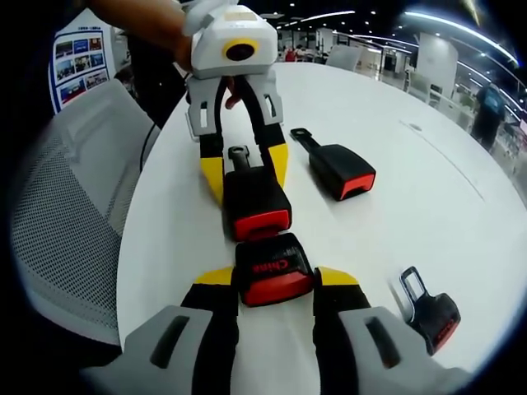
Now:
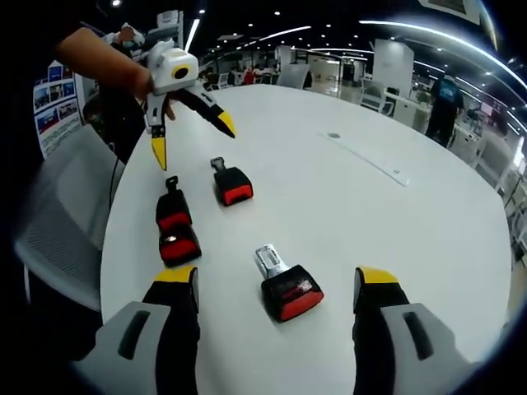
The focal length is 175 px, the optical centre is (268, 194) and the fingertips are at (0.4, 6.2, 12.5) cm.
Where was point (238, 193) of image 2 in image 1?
[359, 185]
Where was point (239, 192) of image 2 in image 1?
[360, 184]
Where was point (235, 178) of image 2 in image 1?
[354, 163]
